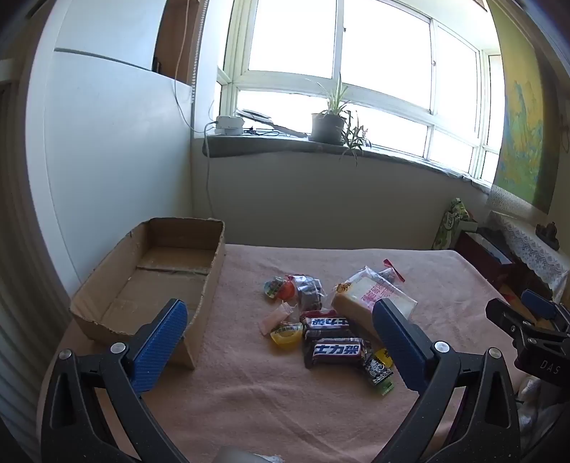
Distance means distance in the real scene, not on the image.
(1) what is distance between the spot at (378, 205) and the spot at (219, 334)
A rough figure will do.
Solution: 32 inches
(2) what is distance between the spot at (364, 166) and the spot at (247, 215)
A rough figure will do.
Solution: 19 inches
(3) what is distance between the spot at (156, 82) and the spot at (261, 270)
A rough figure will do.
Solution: 20 inches
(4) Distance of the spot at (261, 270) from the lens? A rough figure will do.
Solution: 14 inches
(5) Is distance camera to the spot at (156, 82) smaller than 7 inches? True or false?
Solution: false
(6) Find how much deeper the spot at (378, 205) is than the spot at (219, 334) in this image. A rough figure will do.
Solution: 24 inches
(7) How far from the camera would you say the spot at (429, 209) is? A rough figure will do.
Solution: 35 inches
